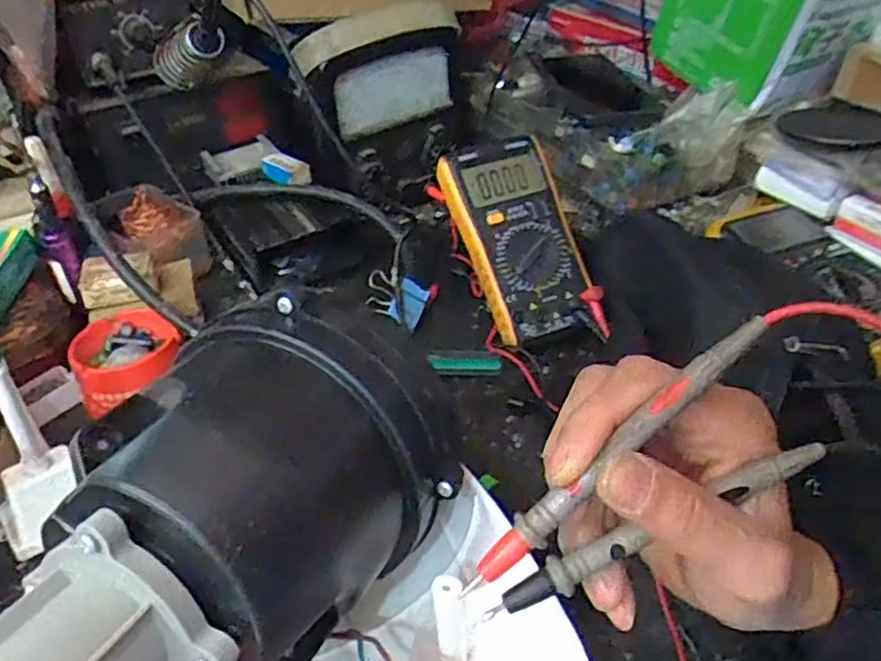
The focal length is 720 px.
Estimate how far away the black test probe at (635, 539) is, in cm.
25.3
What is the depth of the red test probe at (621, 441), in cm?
24.4
